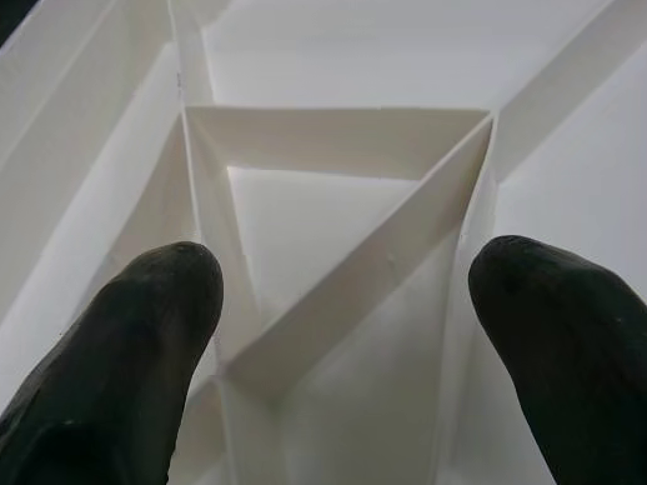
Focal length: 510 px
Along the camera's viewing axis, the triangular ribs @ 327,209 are 17.4 centimeters out.
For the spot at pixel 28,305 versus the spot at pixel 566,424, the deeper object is the spot at pixel 28,305.
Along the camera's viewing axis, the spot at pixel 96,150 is 21.1 centimeters out.
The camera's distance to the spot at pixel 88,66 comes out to 22.8 centimeters.
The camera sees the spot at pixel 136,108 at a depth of 22.1 centimeters.
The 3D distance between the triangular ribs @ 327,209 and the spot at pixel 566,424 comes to 11.2 centimeters.
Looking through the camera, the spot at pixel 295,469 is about 13.3 centimeters away.
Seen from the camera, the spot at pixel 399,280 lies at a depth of 14.9 centimeters.
